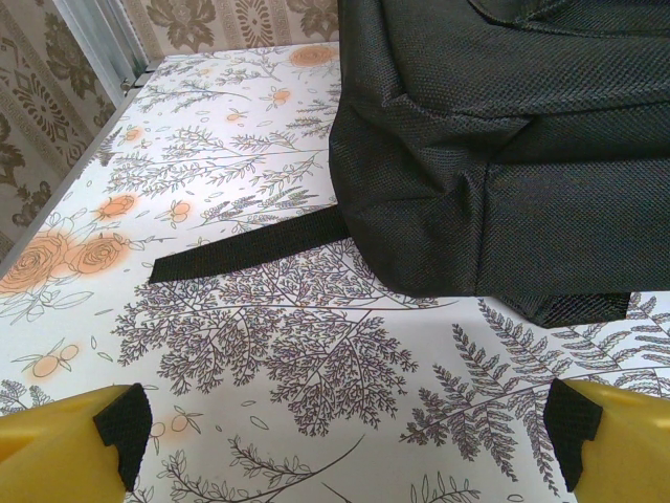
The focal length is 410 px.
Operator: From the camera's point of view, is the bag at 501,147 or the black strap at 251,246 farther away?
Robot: black strap
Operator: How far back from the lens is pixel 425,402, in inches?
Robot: 6.2
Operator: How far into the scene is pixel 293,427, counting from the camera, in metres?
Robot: 0.158
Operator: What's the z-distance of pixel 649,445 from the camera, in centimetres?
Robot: 6.4
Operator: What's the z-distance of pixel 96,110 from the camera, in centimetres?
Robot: 40.7
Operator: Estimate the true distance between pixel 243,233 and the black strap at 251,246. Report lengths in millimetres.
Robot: 12
